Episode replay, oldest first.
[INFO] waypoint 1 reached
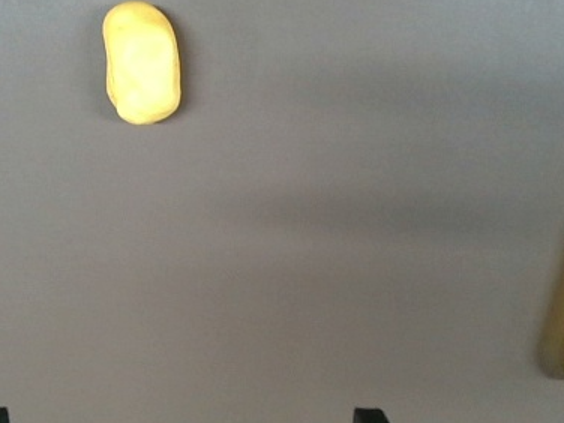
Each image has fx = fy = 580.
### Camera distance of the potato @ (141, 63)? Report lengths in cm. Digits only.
42.8

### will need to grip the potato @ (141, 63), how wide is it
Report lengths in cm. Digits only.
5.6

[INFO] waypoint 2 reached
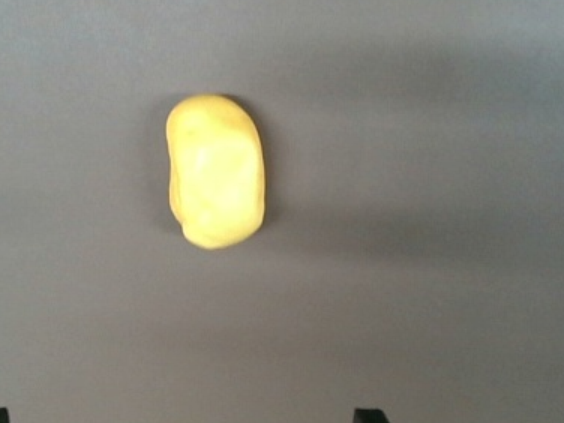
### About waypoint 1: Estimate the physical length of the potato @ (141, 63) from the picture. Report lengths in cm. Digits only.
9.0

